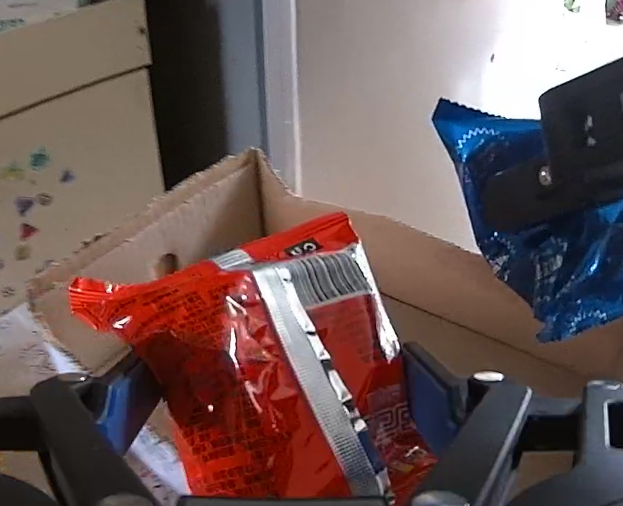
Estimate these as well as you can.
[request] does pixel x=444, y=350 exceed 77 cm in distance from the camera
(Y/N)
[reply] N.
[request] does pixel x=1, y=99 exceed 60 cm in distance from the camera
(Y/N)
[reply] N.
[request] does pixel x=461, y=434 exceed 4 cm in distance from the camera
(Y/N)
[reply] Y.
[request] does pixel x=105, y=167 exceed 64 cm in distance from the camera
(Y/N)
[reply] N.
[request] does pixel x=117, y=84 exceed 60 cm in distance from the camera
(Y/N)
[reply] N.
